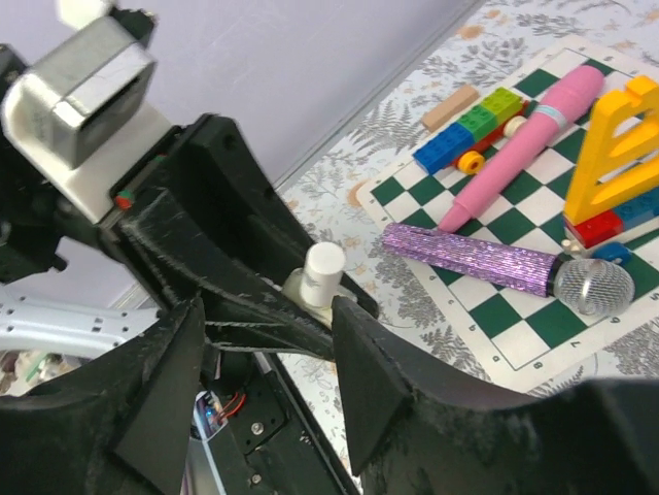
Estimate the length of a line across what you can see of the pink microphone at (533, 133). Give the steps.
Real size ≈ 23.5 cm
Endpoints: (438, 229), (597, 70)
Size in pixels = √((597 - 438)² + (229 - 70)²) = 225 px
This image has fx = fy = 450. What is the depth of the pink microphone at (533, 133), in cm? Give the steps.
Depth = focal length × real size / size in pixels = 450 × 23.5 / 225 = 47.0 cm
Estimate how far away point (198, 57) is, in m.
0.636
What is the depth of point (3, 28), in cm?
52.3
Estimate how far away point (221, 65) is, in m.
0.658
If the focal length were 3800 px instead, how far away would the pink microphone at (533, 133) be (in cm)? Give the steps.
Depth = focal length × real size / size in pixels = 3800 × 23.5 / 225 = 396.9 cm
